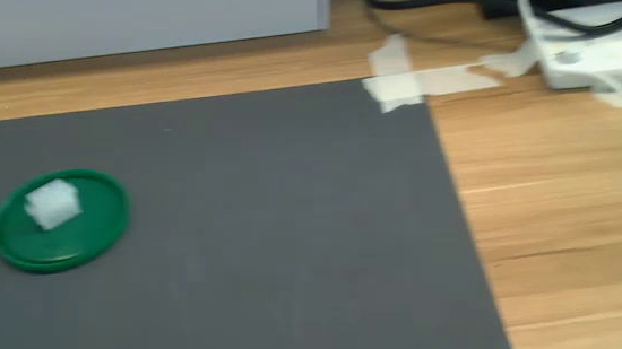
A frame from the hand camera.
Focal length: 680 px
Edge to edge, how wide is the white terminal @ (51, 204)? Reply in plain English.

For the white terminal @ (51, 204), the width is 3.5 cm.

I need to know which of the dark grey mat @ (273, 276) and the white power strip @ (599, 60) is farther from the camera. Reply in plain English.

Comparing the white power strip @ (599, 60) and the dark grey mat @ (273, 276), the more distant object is the white power strip.

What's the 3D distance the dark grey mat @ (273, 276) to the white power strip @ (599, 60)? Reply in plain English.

distance from the dark grey mat @ (273, 276) to the white power strip @ (599, 60) is roughly 29.8 cm

